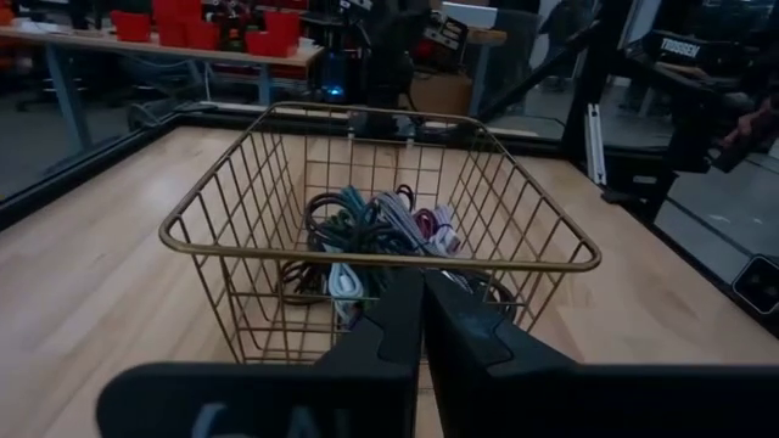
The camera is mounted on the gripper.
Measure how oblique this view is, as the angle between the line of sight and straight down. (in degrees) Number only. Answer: 61
